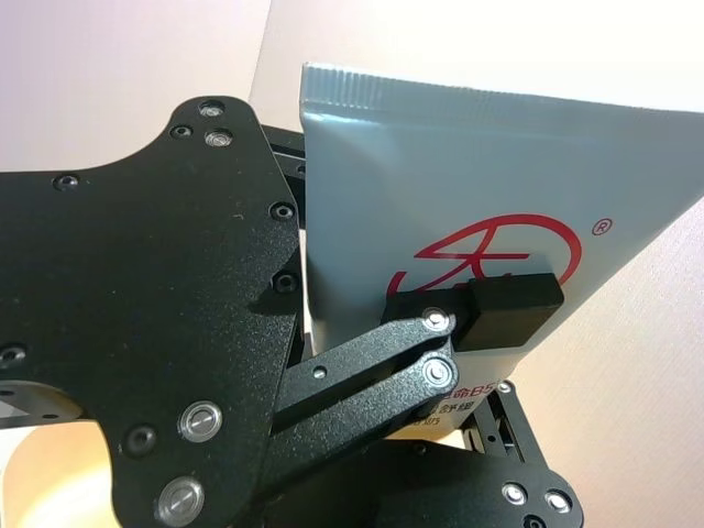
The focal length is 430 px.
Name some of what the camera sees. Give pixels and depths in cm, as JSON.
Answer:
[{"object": "red logo", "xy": [480, 257], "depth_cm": 8.5}]

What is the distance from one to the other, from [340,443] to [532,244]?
0.168ft

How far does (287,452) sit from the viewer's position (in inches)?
2.59

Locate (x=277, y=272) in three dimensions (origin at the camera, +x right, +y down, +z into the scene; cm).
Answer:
(-1.4, 0.1, 7.7)

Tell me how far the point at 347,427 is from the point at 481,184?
4.8 centimetres

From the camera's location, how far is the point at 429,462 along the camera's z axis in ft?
0.379

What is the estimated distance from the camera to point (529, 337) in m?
0.100

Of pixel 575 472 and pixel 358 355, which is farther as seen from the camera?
pixel 575 472

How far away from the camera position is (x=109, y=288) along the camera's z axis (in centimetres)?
7.1

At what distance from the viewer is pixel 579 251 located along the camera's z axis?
3.42 inches

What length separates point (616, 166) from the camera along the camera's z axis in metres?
0.072

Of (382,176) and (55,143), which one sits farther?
(55,143)

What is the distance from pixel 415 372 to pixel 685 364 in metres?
0.312

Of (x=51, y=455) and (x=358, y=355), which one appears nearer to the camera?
(x=358, y=355)

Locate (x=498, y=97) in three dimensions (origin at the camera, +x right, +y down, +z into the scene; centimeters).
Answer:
(2.1, -2.4, 6.2)

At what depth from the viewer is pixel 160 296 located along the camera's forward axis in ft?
0.235

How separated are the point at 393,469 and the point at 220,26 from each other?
65.3 cm

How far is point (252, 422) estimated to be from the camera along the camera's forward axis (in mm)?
64
